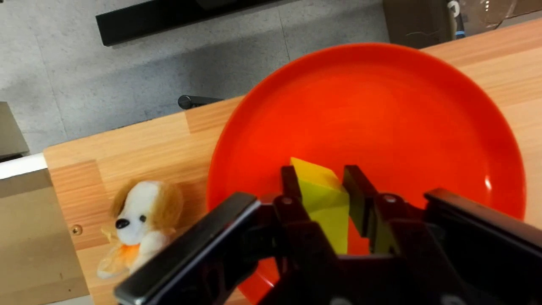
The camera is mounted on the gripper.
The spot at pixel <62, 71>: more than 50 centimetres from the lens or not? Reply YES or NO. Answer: YES.
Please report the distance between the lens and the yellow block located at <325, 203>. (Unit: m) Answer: 0.165 metres.
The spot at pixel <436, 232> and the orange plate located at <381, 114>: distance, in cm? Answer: 9.2 centimetres.
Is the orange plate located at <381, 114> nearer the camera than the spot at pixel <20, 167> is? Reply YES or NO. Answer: YES.
